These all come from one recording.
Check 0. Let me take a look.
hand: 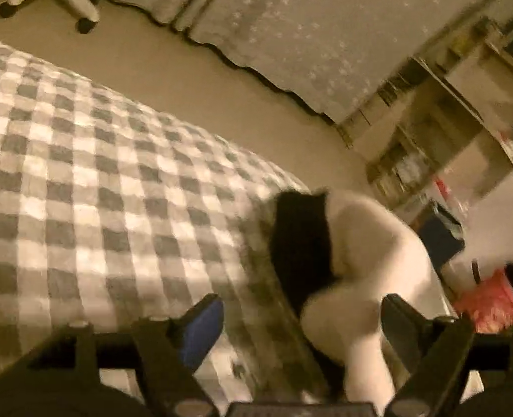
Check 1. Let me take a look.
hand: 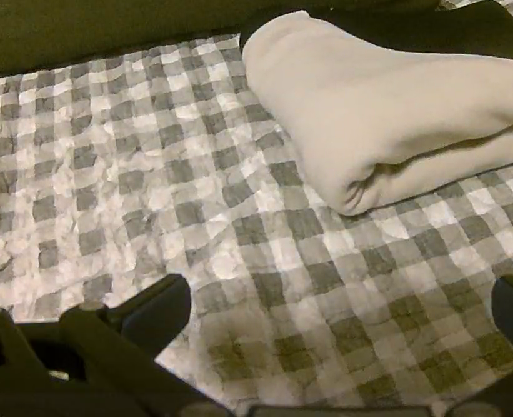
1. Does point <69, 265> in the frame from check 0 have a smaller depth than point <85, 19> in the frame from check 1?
Yep
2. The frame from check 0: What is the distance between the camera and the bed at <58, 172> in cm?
19.6 centimeters
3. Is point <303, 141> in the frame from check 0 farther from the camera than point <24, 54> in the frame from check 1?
Yep
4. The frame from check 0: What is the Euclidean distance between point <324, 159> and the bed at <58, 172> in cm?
162.2 centimeters
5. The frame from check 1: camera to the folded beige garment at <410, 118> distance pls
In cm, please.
21.3 centimeters
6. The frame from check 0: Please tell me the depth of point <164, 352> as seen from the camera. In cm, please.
8.0 centimeters
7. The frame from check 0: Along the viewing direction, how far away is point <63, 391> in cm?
6.0 centimeters
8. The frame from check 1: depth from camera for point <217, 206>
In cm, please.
26.3 centimeters
